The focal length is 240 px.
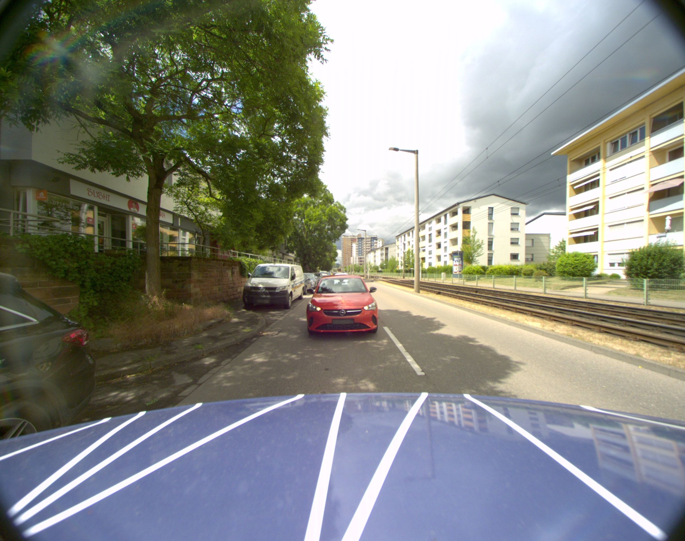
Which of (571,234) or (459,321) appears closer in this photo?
(459,321)

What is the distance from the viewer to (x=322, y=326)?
513cm

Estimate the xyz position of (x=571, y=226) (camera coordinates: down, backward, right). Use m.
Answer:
(-5.12, -26.35, 24.97)

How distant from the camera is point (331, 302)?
5819 millimetres

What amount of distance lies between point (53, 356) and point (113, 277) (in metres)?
5.43

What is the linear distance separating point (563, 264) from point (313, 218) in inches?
1008

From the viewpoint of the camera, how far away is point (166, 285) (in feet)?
25.3

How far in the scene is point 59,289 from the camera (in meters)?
4.16

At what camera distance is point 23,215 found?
7094mm

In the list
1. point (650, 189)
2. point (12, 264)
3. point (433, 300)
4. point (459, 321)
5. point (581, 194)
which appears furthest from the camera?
point (581, 194)

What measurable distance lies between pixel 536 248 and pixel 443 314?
48.0 m

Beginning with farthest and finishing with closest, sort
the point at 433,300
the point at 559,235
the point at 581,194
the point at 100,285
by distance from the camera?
the point at 559,235, the point at 581,194, the point at 433,300, the point at 100,285

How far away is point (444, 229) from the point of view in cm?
4887

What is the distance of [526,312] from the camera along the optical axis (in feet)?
32.4

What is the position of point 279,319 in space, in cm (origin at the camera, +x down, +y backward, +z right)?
(163, -849, -227)

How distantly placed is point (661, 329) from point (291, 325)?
36.6 ft

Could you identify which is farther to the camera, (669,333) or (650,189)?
(650,189)

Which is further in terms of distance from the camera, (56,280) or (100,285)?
(100,285)

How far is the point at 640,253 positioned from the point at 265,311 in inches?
792

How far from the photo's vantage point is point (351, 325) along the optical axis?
5.14 meters

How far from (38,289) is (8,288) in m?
0.34

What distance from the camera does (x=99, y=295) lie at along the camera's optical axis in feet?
18.6

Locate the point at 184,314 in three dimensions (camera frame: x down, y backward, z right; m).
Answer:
(1.12, -6.59, -4.36)
